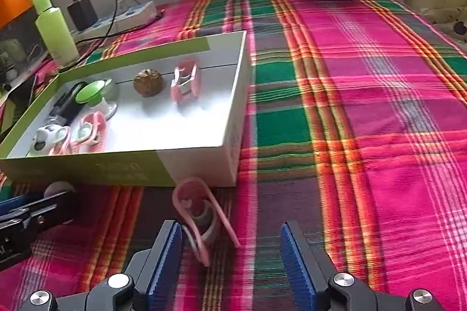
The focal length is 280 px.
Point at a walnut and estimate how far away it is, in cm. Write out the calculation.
Location: (146, 82)
Opposite edges: (135, 89), (162, 76)
Size in pixels = sqrt((162 - 135)^2 + (89 - 76)^2) = 30 px
Actual size ≈ 2.8 cm
Distance from the camera = focal length * actual size / size in pixels = 280 * 2.8 / 30 = 26.1 cm
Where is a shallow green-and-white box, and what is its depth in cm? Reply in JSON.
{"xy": [211, 120], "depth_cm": 21.0}
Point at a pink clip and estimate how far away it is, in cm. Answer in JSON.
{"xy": [194, 201], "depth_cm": 15.4}
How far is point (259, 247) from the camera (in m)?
0.138
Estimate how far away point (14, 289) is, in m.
0.142
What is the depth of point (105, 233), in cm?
16.3
